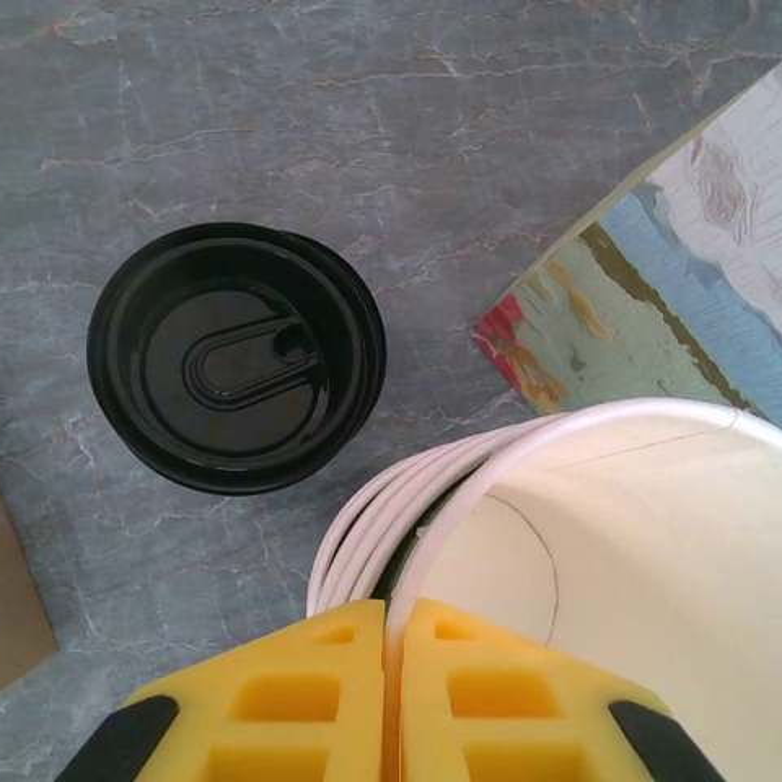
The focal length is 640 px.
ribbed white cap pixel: Ribbed white cap not found.
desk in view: Y.
